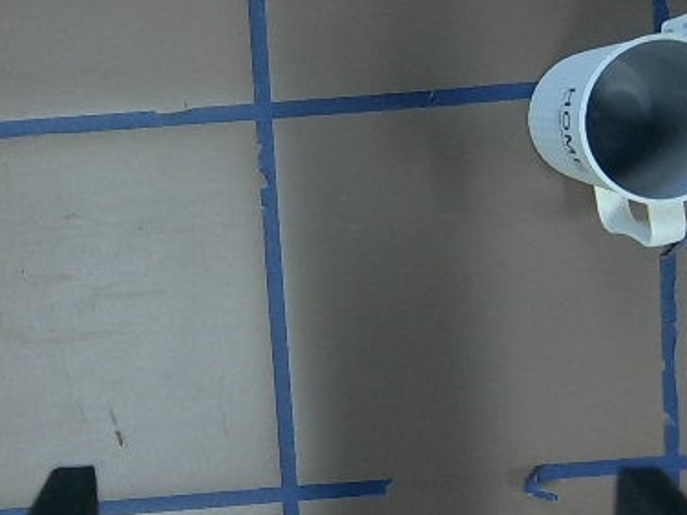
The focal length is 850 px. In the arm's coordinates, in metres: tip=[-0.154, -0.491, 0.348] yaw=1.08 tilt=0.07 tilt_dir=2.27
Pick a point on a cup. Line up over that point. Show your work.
Cup: pixel (638, 117)
Going straight down, the gripper lands at: (294, 251)
Error right in the image ≈ 0.204 m
Error up in the image ≈ 0.076 m
Image right, in the arm's axes = (cos(yaw), sin(yaw)) = (cos(1.08), sin(1.08)) = (0.471, 0.882)
Image up, in the arm's axes = (-sin(yaw), cos(yaw)) = (-0.882, 0.471)
Move = error right · image right + error up · image up = 0.204 · (0.471, 0.882) + 0.076 · (-0.882, 0.471) = (0.029, 0.216) m
Goal = tip + move = (-0.154, -0.491) + (0.029, 0.216) = (-0.125, -0.275) m
Length of the move = √(0.029² + 0.216²) = 0.218 m
Lined up before the move (within 0.02 m)? 0.218 ≥ 0.02, so no
